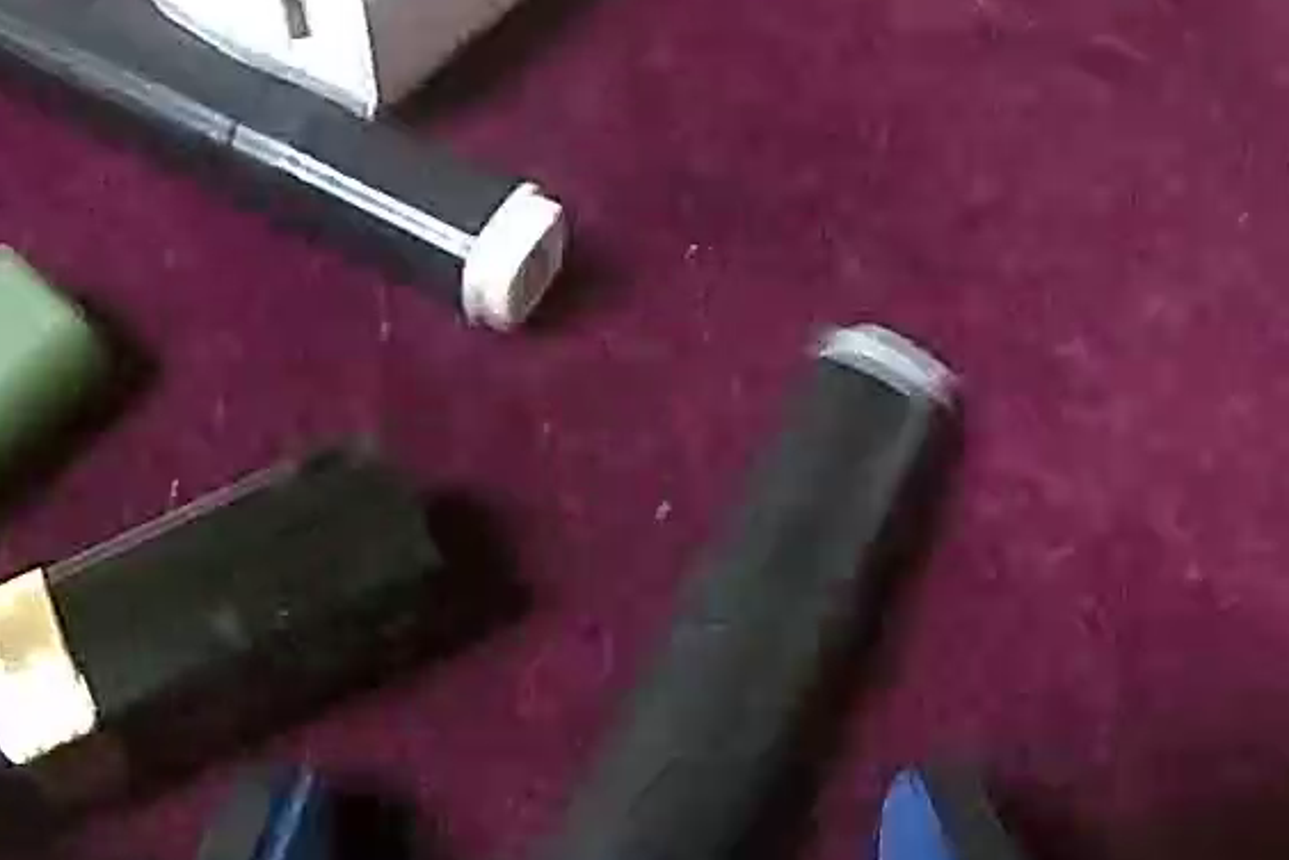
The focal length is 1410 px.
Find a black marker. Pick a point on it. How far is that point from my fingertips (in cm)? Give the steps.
Where the fingertips would meet: pixel (611, 822), depth ~ 12.9 cm
Black marker: pixel (698, 765), depth ~ 12.1 cm
Forward = object depth - fingertip depth = 12.1 - 12.9 = -0.8 cm
Right of the fingertips ~ 0.7 cm
Down from the fingertips ~ -0.8 cm
Total distance = sqrt(forward**2 + right**2 + down**2) = sqrt((-0.8)**2 + 0.7**2 + (-0.8)**2) = 1.3 cm
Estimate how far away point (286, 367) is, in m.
0.148
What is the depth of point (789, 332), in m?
0.151
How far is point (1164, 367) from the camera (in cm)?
15.0
